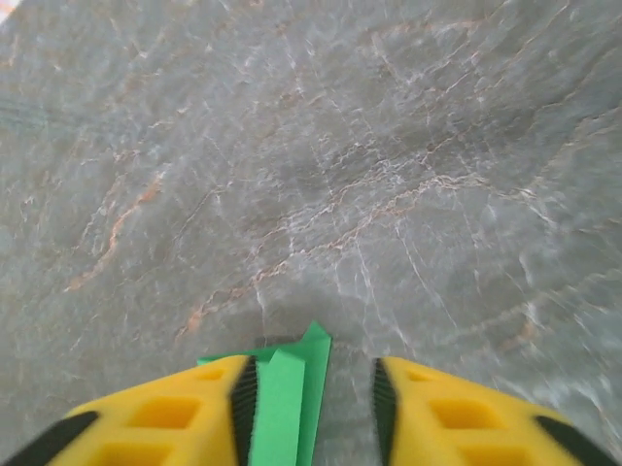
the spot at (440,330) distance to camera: 162 millimetres
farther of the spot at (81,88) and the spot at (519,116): The spot at (81,88)
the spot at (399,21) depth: 172 millimetres
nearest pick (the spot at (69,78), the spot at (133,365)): The spot at (133,365)
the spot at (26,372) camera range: 402 millimetres
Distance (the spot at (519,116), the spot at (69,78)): 379 millimetres
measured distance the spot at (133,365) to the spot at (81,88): 245 millimetres
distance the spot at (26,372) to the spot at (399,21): 484 millimetres
